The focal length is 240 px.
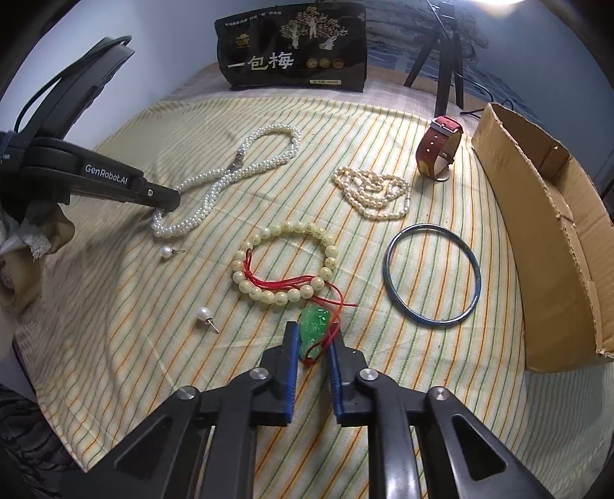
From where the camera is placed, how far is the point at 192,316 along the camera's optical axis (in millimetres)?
131

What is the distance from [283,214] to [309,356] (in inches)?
3.74

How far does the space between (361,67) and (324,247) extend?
11.69 inches

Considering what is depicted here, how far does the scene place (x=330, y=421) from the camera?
10.0cm

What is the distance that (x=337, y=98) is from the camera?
259 millimetres

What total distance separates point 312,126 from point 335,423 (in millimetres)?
254

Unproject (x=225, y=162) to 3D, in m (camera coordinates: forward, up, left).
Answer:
(0.196, 0.097, 0.079)

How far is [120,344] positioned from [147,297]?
4.3 centimetres

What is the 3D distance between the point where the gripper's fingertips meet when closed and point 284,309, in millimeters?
19

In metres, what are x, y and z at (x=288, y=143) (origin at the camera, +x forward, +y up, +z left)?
(0.203, 0.118, 0.020)

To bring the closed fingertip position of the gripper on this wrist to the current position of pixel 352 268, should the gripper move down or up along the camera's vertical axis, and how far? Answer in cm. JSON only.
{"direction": "up", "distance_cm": 3.6}

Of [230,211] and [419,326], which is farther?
[230,211]

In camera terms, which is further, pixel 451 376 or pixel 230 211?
pixel 230 211

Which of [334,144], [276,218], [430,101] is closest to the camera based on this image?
[276,218]

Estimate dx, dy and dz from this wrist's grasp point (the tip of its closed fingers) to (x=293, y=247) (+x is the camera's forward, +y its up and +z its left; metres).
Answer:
(0.019, 0.049, 0.011)

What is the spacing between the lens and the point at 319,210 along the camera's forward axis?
16.0 centimetres

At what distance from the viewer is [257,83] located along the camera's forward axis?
0.954 feet

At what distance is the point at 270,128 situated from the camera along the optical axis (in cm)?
21.8

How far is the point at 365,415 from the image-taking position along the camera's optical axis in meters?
0.063

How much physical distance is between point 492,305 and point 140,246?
0.266 metres

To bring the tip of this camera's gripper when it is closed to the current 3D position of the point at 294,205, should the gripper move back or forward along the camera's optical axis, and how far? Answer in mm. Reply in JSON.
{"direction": "forward", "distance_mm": 35}

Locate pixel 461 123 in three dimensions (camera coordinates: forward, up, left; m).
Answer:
(0.240, 0.208, -0.220)

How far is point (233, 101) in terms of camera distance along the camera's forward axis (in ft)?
0.844

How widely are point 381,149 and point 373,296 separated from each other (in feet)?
0.473

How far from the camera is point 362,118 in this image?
0.725 ft

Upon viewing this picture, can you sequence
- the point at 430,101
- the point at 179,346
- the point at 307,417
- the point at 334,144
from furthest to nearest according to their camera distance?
the point at 430,101
the point at 334,144
the point at 179,346
the point at 307,417

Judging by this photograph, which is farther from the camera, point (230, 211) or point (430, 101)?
point (430, 101)
